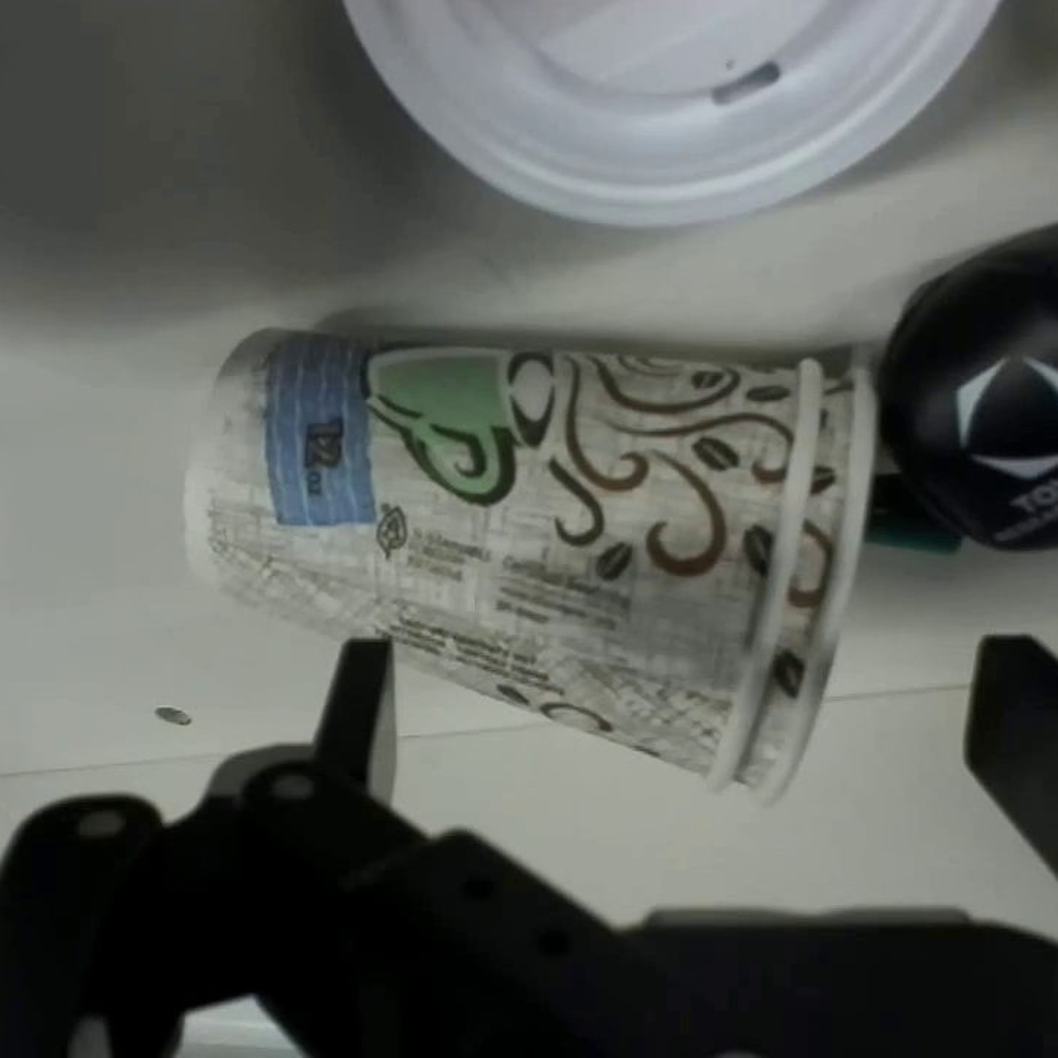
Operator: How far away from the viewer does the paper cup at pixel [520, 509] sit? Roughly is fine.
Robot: approximately 0.20 m
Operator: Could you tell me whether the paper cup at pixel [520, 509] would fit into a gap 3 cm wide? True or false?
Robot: false
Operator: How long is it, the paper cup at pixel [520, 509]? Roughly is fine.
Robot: approximately 0.12 m
